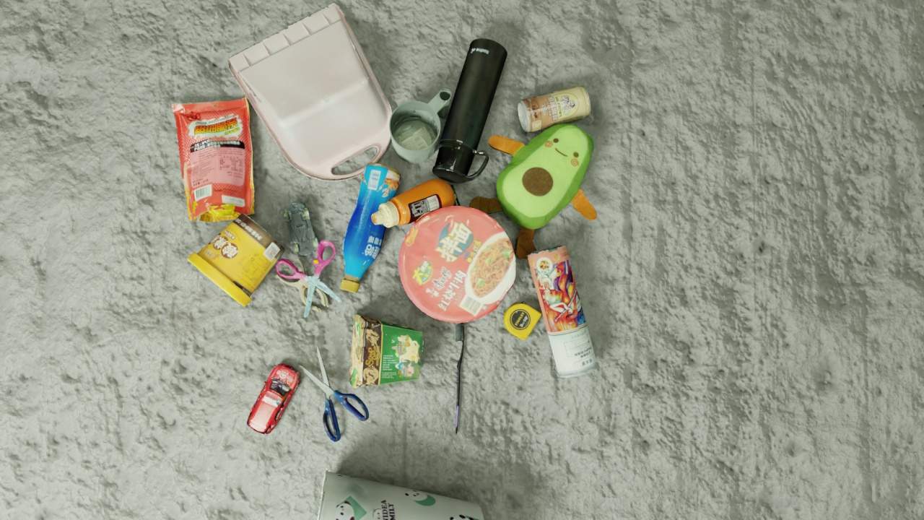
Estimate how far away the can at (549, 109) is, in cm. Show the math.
Edge pixels: (518, 118), (590, 100)
Real size across the view: about 12.8 cm
Size in pixels = sqrt((590 - 518)^2 + (118 - 100)^2) = 74 px
Focal length: about 660 px
Depth = focal length * real size / size in pixels = 660 * 12.8 / 74 = 114.2 cm
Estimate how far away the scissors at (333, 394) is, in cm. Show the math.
Edge pixels: (317, 349), (367, 419)
Real size across the view: about 14.2 cm
Size in pixels = sqrt((367 - 317)^2 + (419 - 349)^2) = 86 px
Depth = focal length * real size / size in pixels = 660 * 14.2 / 86 = 109.0 cm
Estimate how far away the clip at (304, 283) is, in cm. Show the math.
Edge pixels: (277, 261), (327, 307)
Real size across the view: about 11.5 cm
Size in pixels = sqrt((327 - 277)^2 + (307 - 261)^2) = 68 px
Depth = focal length * real size / size in pixels = 660 * 11.5 / 68 = 111.6 cm
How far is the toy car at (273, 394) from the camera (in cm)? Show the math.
Edge pixels: (290, 365), (256, 432)
Real size across the view: about 12.4 cm
Size in pixels = sqrt((290 - 256)^2 + (432 - 365)^2) = 75 px
Depth = focal length * real size / size in pixels = 660 * 12.4 / 75 = 109.1 cm
